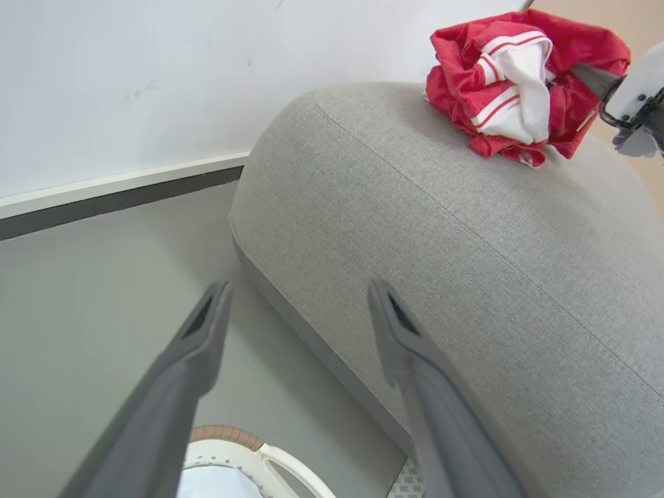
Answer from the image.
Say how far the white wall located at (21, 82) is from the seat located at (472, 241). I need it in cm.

51.3 cm

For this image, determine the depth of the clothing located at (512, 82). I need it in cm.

38.8 cm

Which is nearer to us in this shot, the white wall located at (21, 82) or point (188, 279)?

the white wall located at (21, 82)

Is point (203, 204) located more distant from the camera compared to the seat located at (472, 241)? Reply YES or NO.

YES

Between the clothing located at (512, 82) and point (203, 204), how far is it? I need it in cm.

54.2 cm

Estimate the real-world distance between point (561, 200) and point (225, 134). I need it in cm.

55.7 cm

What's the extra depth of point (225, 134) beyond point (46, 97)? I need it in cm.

28.9 cm

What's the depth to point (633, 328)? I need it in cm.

31.2 cm

